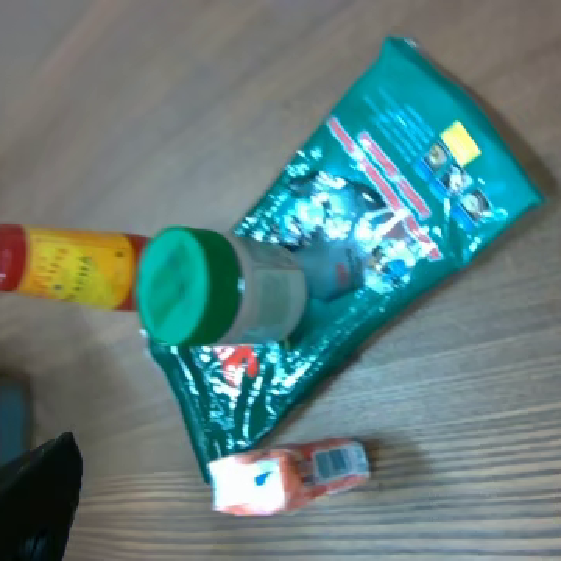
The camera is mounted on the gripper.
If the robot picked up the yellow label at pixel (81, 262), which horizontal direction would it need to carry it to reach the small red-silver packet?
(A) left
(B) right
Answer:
(B) right
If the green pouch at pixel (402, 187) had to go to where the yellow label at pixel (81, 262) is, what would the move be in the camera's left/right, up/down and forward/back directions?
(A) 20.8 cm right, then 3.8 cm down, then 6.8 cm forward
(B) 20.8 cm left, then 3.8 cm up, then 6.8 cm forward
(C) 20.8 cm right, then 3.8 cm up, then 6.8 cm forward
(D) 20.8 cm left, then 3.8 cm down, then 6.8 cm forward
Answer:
(D) 20.8 cm left, then 3.8 cm down, then 6.8 cm forward
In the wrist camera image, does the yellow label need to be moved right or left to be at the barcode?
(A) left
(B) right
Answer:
(B) right
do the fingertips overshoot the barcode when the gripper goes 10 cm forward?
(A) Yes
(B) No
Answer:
(B) No
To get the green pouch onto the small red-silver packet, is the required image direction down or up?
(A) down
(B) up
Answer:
(A) down
